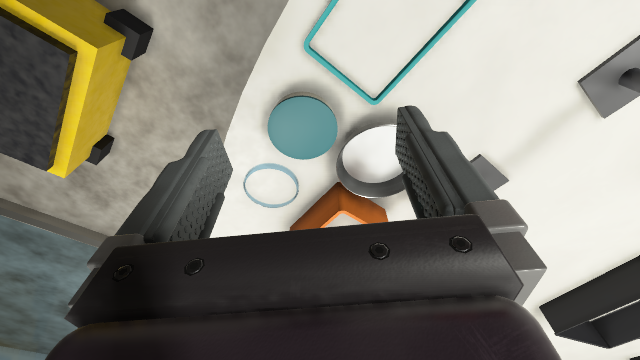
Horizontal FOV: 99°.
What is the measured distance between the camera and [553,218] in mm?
630

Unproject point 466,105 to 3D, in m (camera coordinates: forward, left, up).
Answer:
(0.452, -0.242, 0.123)

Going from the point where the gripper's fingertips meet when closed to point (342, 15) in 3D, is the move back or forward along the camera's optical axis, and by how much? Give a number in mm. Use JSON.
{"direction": "forward", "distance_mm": 216}

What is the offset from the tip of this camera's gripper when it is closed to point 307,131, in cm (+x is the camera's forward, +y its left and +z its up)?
(29.2, 1.4, 5.7)

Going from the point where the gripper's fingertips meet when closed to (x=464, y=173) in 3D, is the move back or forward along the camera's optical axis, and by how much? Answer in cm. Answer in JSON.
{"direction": "back", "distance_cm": 6.0}

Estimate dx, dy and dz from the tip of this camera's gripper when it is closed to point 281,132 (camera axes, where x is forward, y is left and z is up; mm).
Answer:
(293, 57, 55)

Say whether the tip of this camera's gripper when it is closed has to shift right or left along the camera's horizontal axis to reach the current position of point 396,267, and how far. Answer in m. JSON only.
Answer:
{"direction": "right", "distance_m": 0.022}

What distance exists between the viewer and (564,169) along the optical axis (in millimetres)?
540

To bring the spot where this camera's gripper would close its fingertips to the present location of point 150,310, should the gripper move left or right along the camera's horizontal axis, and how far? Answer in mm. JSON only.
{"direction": "left", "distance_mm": 29}

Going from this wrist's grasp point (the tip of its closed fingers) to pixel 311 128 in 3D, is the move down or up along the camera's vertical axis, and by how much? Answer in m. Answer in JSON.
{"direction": "up", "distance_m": 0.061}

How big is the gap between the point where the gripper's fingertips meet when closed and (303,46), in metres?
0.294

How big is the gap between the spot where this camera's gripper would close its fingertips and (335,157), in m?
0.363

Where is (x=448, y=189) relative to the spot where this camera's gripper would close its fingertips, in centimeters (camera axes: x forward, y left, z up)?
(-6.3, -4.8, -2.5)

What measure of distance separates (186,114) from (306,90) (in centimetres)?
118.5

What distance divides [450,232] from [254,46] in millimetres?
1326

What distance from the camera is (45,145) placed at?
110.6 centimetres

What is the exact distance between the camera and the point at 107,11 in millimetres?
1092

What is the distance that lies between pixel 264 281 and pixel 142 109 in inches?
64.07

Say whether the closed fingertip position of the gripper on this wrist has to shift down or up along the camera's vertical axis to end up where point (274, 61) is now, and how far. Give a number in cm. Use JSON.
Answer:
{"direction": "up", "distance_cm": 15.3}

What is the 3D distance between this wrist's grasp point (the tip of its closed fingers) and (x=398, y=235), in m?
0.098
